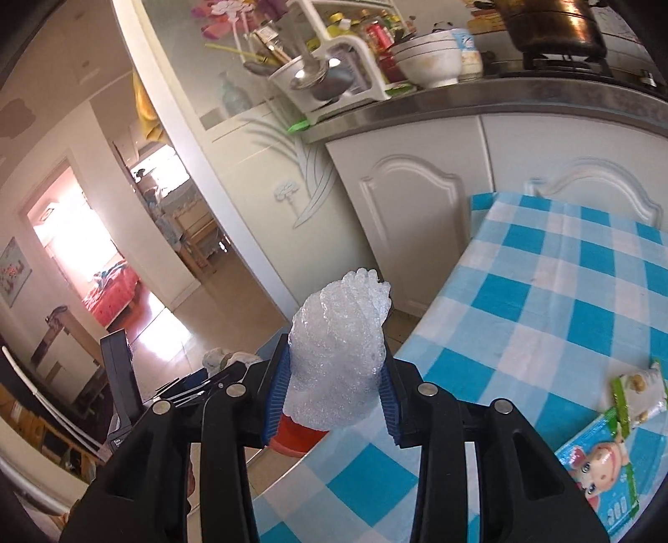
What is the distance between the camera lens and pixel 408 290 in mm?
810

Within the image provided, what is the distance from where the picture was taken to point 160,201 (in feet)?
6.417

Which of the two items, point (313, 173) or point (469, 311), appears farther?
point (313, 173)

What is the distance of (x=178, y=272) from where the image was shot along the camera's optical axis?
7.363ft

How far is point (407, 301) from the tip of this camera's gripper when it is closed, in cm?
77.2

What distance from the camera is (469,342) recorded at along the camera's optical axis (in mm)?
216

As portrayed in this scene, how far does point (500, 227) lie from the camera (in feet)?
1.020

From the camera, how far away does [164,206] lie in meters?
1.931

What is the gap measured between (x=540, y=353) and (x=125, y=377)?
14.54 inches

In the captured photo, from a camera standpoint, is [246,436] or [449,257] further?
[449,257]

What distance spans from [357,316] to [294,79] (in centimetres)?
49.8

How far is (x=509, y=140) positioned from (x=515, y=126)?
30 mm

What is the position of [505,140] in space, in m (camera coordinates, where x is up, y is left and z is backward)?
(0.218, -0.273, -0.304)

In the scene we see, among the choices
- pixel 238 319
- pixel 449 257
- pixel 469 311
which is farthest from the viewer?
pixel 238 319

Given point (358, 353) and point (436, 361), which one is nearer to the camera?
point (358, 353)

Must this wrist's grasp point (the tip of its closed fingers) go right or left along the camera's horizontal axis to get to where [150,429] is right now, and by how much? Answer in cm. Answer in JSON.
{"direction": "left", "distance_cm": 5.3}

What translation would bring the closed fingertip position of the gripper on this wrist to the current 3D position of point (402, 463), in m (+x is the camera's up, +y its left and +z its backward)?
(-0.112, -0.052, -0.030)

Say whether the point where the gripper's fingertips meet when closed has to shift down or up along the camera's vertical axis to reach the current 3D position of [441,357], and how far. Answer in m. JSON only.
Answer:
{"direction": "down", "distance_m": 0.040}

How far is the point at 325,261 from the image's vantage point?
80.5cm

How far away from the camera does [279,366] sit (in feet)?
0.303

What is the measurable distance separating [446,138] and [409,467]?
0.478 meters

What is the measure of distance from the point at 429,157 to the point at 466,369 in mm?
399

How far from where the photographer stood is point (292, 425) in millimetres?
397

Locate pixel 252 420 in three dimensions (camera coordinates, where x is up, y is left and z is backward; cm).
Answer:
(-4.2, 2.4, -6.3)

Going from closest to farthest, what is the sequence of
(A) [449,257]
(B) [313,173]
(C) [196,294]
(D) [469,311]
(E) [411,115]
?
1. (D) [469,311]
2. (E) [411,115]
3. (A) [449,257]
4. (B) [313,173]
5. (C) [196,294]

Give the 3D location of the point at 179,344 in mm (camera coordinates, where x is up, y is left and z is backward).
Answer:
(-525, 1208, -1680)

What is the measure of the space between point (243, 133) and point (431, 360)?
64.4 centimetres
